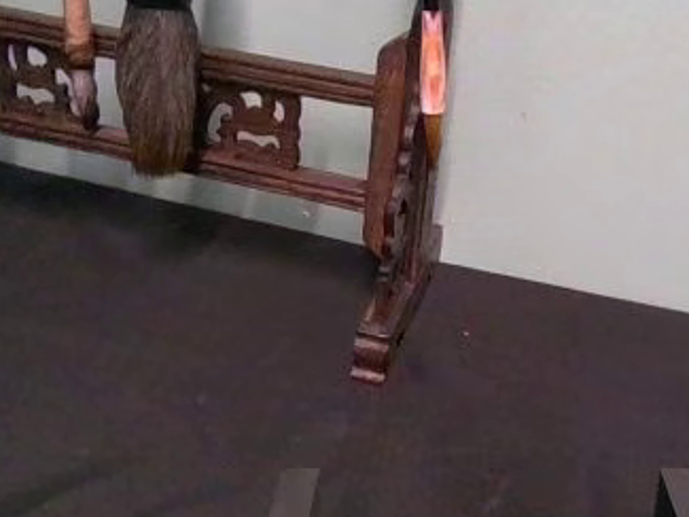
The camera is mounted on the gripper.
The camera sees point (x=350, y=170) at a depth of 39.4 cm.
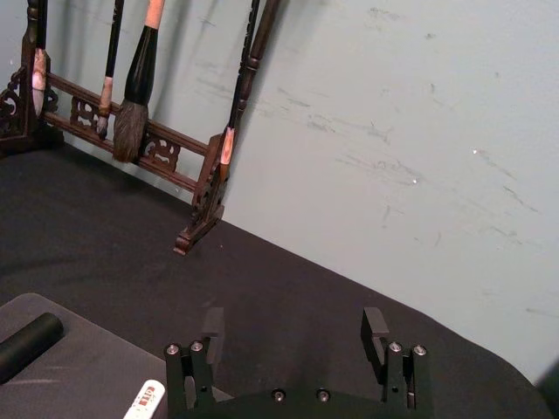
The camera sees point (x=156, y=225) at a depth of 39.1 cm.
